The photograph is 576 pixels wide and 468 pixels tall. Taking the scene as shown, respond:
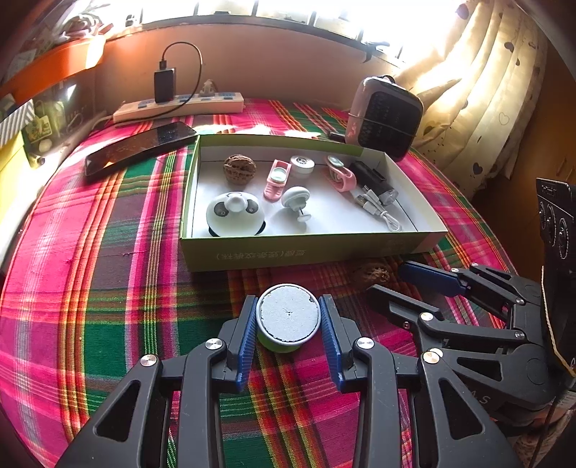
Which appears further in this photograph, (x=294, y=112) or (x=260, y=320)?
(x=294, y=112)

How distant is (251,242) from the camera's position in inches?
5.13

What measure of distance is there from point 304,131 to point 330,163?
149mm

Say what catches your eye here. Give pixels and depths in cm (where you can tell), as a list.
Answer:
- round puck [288, 317]: 10.1 cm
- walnut [371, 275]: 14.7 cm
- panda bell [234, 214]: 15.9 cm
- curtain [475, 90]
- power strip [207, 107]: 32.3 cm
- box [306, 252]: 15.2 cm

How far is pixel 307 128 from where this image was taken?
1.177ft

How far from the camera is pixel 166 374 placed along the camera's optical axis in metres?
0.06

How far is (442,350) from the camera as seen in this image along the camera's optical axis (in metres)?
0.07

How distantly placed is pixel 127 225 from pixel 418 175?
1.446 feet

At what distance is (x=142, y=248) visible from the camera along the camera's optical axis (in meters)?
0.15

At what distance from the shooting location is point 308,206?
21.1cm

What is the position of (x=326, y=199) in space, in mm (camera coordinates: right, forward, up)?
(40, 223, 46)

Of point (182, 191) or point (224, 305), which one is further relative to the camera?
point (182, 191)

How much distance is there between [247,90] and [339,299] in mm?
523

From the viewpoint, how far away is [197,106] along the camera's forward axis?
0.32m

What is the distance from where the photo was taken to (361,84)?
253 mm

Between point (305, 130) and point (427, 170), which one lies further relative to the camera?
point (427, 170)

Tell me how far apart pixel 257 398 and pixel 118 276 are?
4.98 inches

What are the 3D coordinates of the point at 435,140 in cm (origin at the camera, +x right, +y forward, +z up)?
(52.5, 59.9, 37.0)
